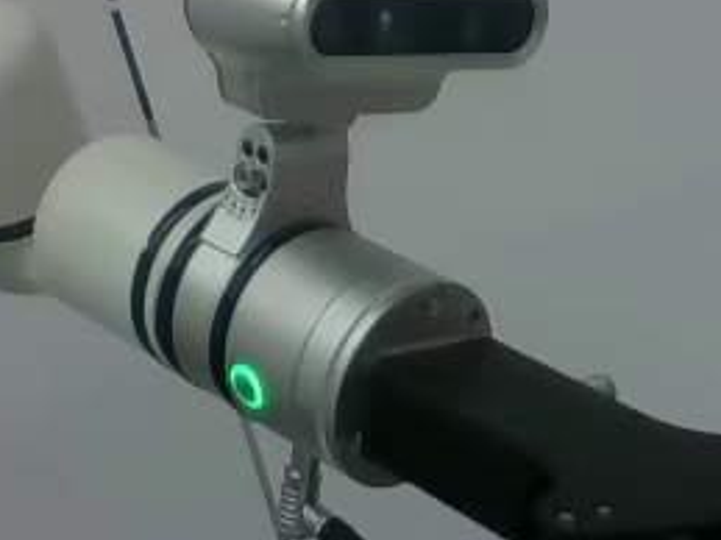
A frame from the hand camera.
The distance between the lens and point (x=666, y=533) is 15.3 in.
The z-distance from the camera to point (x=173, y=15) is 31.7 in.
Relative to the camera, point (x=315, y=324) sits at a depth of 17.3 in.
